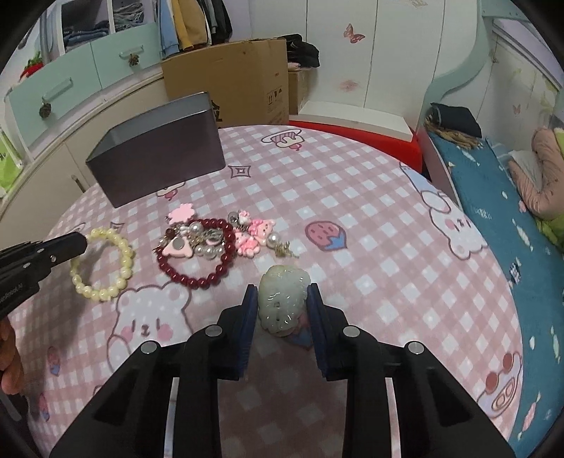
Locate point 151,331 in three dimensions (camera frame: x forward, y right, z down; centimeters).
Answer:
(11.6, -8.8, 6.4)

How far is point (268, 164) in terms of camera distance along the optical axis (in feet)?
0.710

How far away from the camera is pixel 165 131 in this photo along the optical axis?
16.9 cm

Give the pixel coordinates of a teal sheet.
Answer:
(511, 218)

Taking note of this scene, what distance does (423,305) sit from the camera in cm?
11.9

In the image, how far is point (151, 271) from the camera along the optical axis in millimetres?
144

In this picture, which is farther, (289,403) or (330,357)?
(289,403)

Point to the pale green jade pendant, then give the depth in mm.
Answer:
[282,303], 120 mm

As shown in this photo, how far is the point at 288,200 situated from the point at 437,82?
142.2 centimetres

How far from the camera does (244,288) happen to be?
135 millimetres

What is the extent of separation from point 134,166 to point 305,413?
24.8 cm

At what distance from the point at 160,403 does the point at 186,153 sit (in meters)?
0.212

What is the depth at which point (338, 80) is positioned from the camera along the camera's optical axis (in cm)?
106.8

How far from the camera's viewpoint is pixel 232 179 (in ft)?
0.671

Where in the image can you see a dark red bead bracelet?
(201, 257)

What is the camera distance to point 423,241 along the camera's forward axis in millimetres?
150

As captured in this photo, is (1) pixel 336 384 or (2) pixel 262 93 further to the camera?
(2) pixel 262 93

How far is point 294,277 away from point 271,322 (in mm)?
30

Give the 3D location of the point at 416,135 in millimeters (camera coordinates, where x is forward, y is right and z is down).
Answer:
(1100, 859, -645)

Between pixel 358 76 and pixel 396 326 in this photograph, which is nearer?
pixel 396 326
